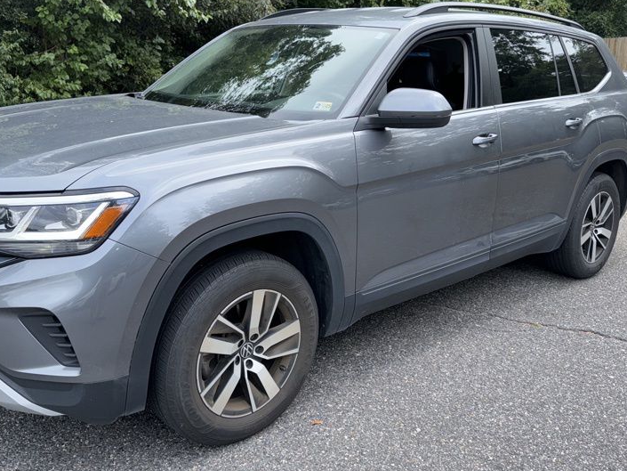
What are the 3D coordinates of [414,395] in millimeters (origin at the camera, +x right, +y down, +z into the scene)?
(467, 736, 3199)

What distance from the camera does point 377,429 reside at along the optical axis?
2922mm

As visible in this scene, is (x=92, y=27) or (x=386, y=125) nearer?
(x=386, y=125)

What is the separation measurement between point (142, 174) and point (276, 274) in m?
0.67

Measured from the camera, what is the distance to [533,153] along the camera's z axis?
12.8 ft

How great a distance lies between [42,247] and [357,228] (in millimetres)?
1324

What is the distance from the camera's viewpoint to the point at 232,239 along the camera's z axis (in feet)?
8.24

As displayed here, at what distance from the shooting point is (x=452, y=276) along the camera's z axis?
3.57m

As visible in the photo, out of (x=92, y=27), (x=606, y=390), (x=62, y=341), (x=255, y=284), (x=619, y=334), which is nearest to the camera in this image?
(x=62, y=341)

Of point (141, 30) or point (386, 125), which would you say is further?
point (141, 30)

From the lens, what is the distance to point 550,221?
4214 mm

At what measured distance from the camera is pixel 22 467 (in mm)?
2565

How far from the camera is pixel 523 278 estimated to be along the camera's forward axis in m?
4.79

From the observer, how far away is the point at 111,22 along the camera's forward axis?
1259 centimetres

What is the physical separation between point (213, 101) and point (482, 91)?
1455mm

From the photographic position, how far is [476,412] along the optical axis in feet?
10.1

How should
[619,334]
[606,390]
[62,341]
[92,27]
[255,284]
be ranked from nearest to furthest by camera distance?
1. [62,341]
2. [255,284]
3. [606,390]
4. [619,334]
5. [92,27]

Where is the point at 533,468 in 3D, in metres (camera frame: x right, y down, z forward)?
(0.85, 0.90, 2.71)

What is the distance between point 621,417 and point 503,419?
21.2 inches

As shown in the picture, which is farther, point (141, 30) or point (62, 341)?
point (141, 30)

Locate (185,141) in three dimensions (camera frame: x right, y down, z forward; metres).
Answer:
(-0.50, -0.37, 2.62)

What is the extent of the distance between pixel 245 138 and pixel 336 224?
20.7 inches

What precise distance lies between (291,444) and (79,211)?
4.21 feet
